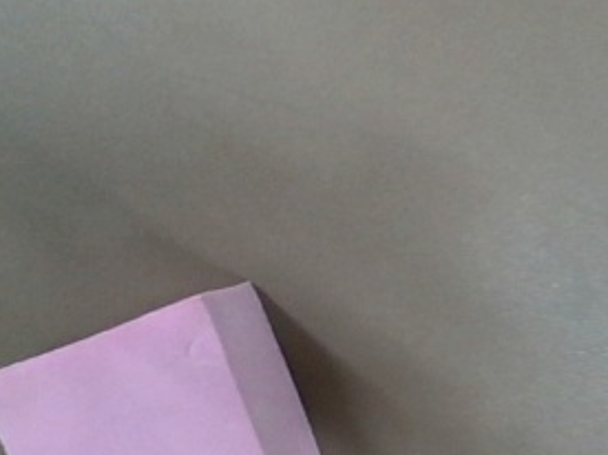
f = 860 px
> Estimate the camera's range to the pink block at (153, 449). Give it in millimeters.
197
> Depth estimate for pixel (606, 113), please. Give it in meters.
0.243
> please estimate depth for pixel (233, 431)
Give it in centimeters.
19.5
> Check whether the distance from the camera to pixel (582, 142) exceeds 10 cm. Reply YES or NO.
YES
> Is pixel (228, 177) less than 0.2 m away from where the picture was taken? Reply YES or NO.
NO
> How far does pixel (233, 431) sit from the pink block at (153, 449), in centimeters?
1.9
